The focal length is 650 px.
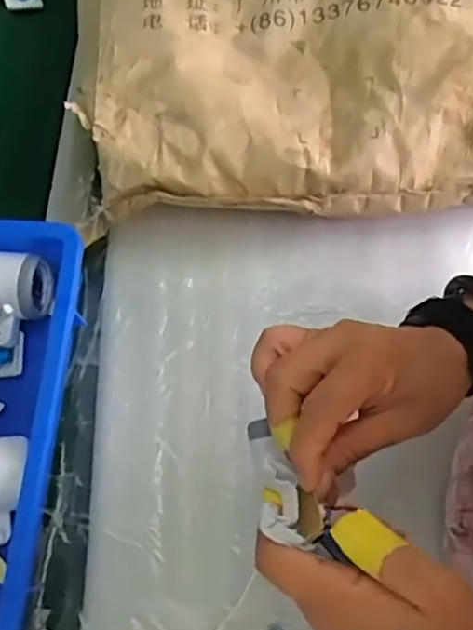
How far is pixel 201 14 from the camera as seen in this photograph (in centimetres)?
61.5

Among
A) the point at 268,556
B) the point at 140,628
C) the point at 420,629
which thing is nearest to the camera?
the point at 420,629

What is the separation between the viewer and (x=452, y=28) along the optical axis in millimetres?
575

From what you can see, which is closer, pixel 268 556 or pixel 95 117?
pixel 268 556

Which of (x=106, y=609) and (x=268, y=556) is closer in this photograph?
(x=268, y=556)

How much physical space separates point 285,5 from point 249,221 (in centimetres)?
20.6

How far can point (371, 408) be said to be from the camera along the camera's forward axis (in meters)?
0.331

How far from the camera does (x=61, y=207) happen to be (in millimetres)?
667

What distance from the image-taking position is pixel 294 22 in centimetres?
60.7

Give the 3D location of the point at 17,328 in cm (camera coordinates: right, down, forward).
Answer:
(-19.4, 1.1, 58.1)

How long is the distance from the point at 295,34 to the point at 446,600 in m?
0.506

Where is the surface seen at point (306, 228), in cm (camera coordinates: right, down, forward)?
(6.6, -8.2, 61.1)

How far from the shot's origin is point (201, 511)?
1.797 feet

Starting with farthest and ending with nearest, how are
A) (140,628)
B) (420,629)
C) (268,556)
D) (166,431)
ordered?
(166,431)
(140,628)
(268,556)
(420,629)

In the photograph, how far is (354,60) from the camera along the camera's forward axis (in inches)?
22.89

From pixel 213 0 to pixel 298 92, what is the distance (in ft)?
0.425

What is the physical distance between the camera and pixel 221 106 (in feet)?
1.872

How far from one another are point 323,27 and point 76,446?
17.43 inches

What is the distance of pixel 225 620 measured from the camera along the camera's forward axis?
1.692 ft

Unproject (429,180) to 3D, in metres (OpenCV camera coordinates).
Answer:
(0.174, -0.120, 0.581)

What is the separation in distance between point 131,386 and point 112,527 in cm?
11.9

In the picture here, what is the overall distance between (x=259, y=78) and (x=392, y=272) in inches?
8.56

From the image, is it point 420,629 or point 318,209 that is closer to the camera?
point 420,629
